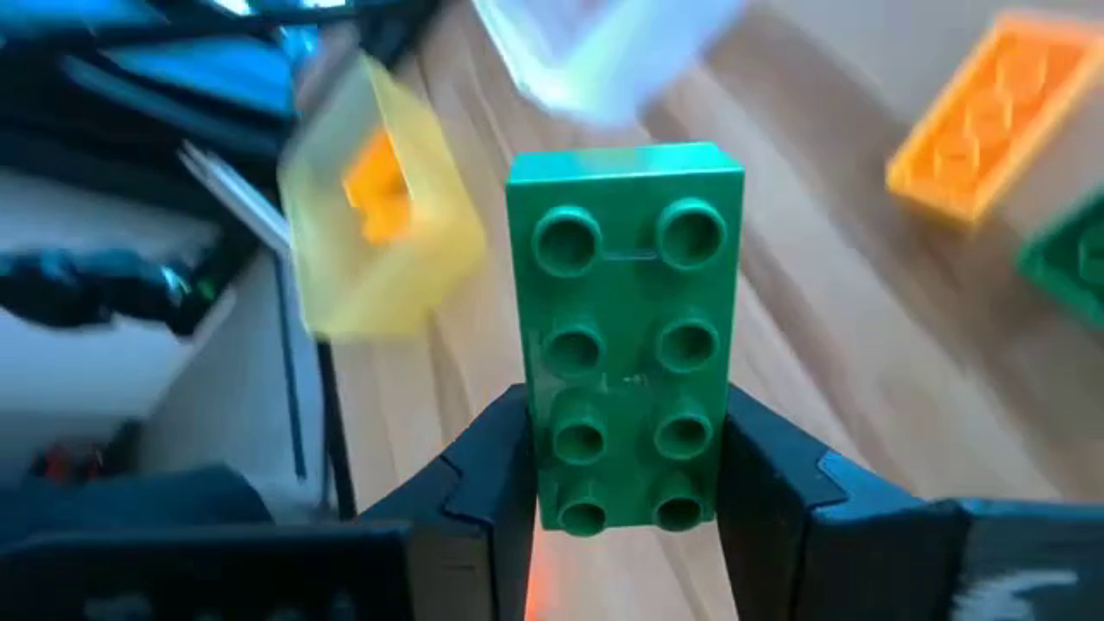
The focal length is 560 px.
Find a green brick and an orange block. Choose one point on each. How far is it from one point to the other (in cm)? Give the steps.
Green brick: at (623, 213), depth ≈ 7.5 cm
Orange block: at (1025, 76), depth ≈ 18.6 cm
Gap across the image ≈ 16.1 cm
Depth gap = 18.6 - 7.5 = 11.1 cm
Straight-line distance = √(gap across the image² + depth gap²) = √(16.1² + 11.1²) = 19.6 cm
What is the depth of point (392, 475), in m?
0.383
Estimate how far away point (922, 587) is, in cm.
4.4
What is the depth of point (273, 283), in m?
2.604
